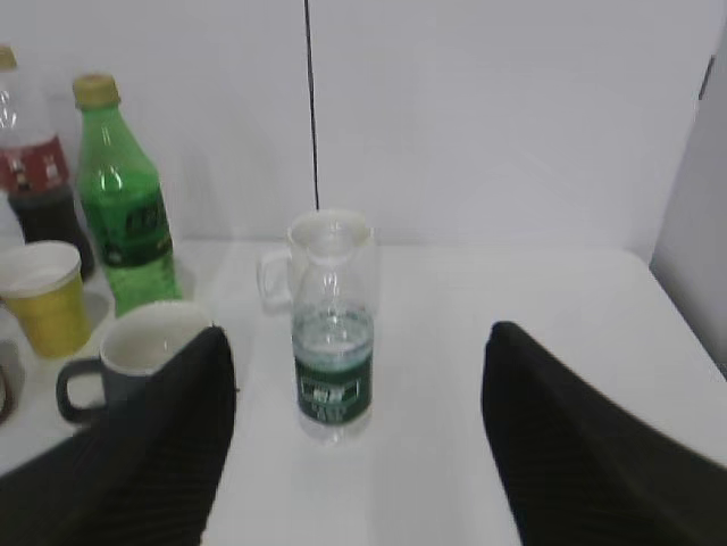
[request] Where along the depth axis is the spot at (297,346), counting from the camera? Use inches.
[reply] Roughly 15 in from the viewpoint.
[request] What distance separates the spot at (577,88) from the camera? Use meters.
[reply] 0.56 m, roughly.
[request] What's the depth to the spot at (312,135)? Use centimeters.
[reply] The camera is 60 cm from the spot at (312,135).
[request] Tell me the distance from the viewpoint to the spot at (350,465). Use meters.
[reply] Roughly 0.38 m from the viewpoint.
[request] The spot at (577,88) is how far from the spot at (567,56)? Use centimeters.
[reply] It comes to 3 cm.
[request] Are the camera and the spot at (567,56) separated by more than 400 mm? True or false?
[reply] True.
